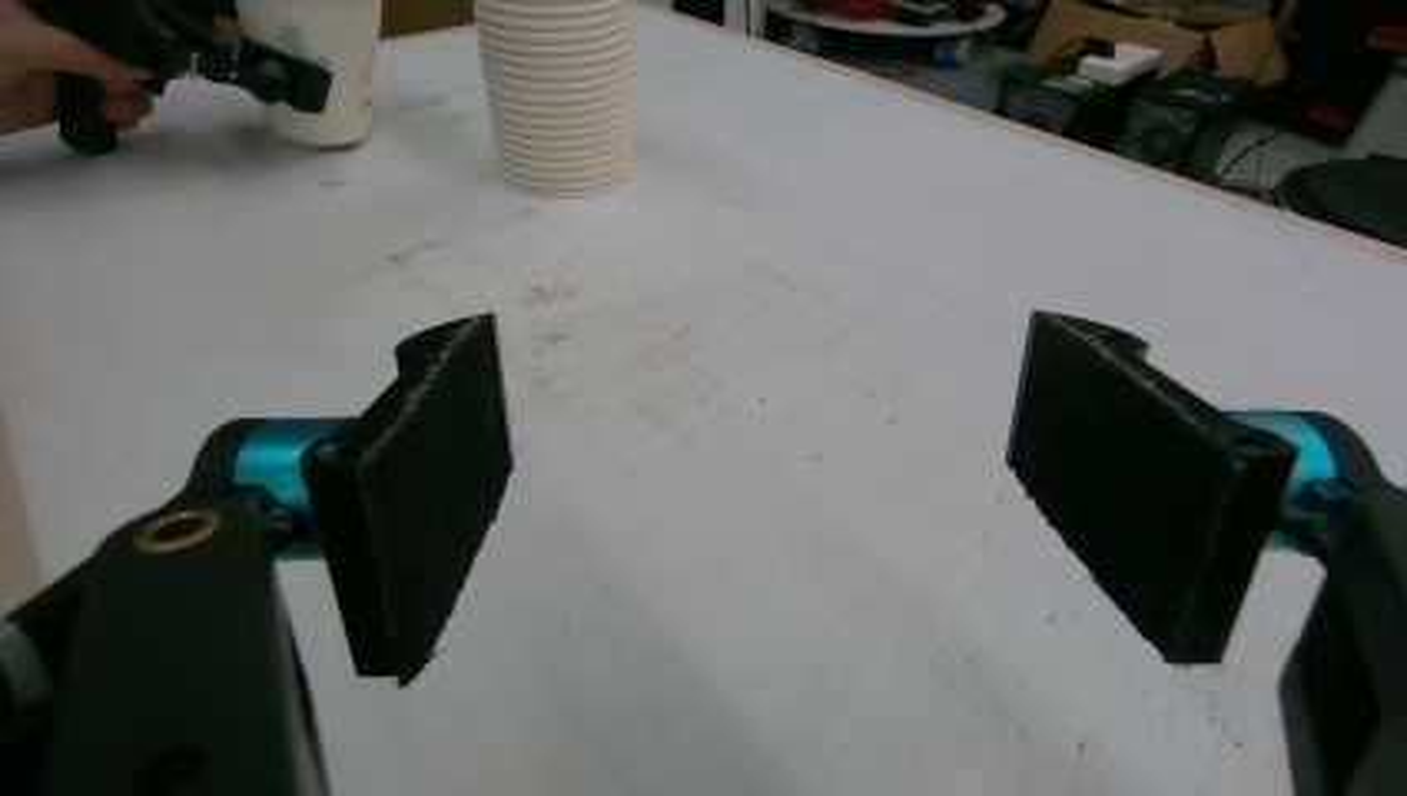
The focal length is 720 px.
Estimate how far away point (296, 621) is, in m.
0.18
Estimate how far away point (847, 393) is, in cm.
25.2
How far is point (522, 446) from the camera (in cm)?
23.0
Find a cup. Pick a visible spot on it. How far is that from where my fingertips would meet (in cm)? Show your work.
Where the fingertips would meet: pixel (759, 452), depth ≈ 11.2 cm
Cup: pixel (555, 41), depth ≈ 31.9 cm
Ahead = object depth − fingertip depth = 31.9 − 11.2 = 20.7 cm
Right of the fingertips ≈ -7.4 cm
Down from the fingertips ≈ -16.7 cm
Distance = √(ahead² + right² + down²) = √(20.7² + (-7.4)² + (-16.7)²) = 27.6 cm
